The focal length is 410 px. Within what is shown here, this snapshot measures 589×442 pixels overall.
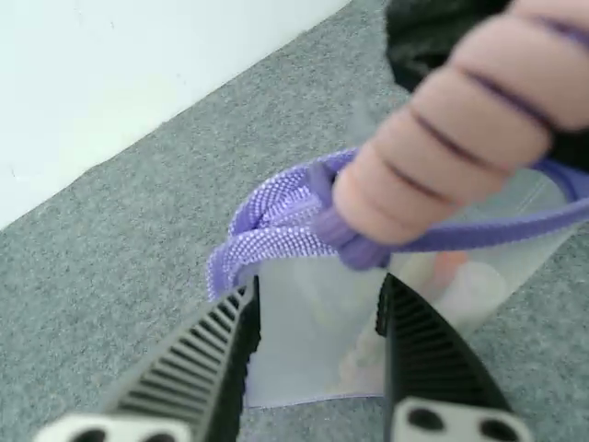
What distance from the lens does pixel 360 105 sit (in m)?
0.44

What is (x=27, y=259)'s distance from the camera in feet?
1.56

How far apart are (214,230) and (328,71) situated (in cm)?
23.1

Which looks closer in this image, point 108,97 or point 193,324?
point 193,324

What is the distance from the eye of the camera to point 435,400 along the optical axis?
0.08 metres

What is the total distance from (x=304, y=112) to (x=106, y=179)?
25.2 cm

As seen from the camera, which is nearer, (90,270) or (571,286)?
(571,286)

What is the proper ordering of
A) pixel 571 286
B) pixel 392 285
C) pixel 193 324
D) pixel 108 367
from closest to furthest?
pixel 193 324 < pixel 392 285 < pixel 571 286 < pixel 108 367

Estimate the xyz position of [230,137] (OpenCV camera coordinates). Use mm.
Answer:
(-71, -96, 476)

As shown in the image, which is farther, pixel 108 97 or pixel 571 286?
pixel 108 97

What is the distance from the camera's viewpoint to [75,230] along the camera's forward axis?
0.47 meters

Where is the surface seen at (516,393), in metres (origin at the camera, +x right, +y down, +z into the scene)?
(0.144, 0.111, 0.269)

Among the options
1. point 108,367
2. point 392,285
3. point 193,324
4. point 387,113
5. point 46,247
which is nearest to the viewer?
point 193,324

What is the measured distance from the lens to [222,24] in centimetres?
48.5

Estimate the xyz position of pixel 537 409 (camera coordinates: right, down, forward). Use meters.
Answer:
(0.154, 0.118, 0.261)

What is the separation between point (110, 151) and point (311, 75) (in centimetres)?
26.4

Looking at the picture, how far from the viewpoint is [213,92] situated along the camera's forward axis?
0.53 m

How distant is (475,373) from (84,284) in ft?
1.38

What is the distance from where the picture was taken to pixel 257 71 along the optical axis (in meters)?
0.53

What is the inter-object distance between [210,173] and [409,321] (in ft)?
1.23

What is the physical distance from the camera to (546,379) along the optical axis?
0.27 meters

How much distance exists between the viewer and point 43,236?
0.48 metres

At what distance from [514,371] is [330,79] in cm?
34.5
